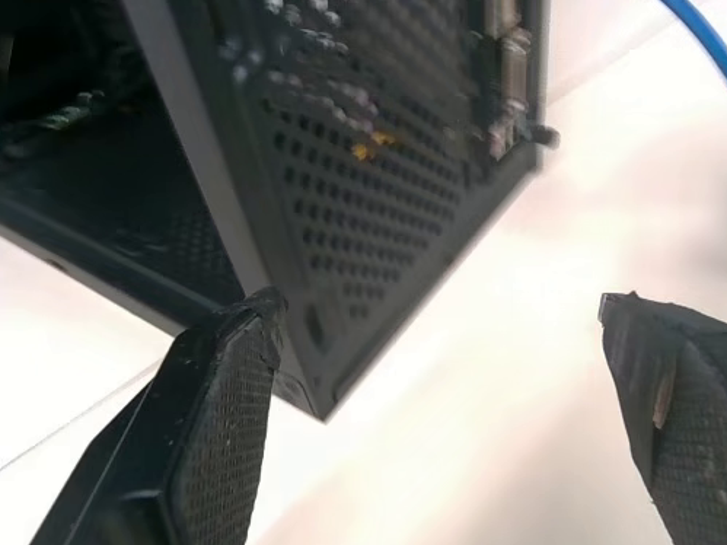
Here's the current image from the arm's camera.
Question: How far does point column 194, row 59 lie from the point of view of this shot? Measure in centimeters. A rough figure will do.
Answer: 13 cm

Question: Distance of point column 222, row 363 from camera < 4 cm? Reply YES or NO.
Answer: NO

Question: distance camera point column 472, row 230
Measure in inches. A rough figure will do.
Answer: 11 in

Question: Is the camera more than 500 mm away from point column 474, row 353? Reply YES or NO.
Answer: NO

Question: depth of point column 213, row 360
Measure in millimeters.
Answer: 75 mm

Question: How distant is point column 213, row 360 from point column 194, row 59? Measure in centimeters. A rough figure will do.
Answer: 8 cm

